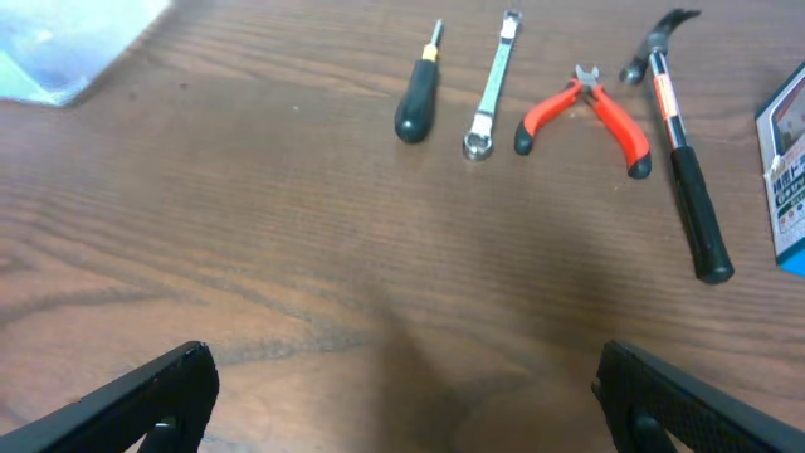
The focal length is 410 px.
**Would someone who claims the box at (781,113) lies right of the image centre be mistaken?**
No.

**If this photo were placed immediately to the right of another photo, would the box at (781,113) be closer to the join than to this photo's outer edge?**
No.

